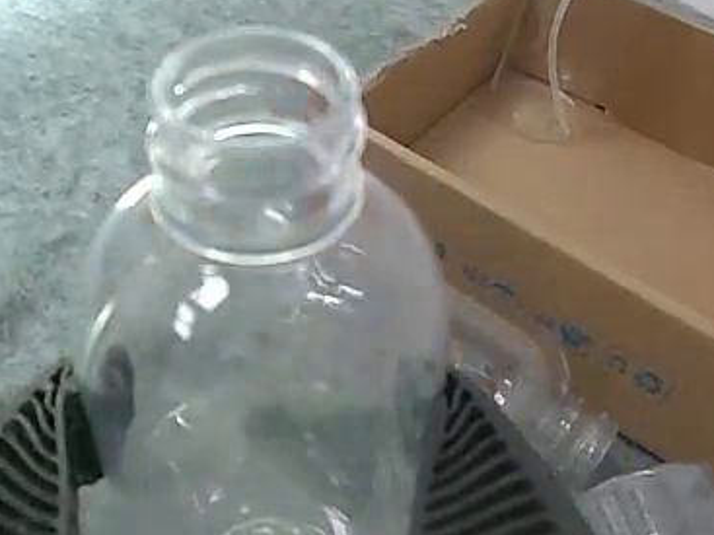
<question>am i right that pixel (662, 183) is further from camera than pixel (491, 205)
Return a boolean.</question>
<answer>True</answer>
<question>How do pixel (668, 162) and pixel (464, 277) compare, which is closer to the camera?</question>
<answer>pixel (464, 277)</answer>
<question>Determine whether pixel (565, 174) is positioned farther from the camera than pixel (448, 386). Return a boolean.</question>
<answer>True</answer>
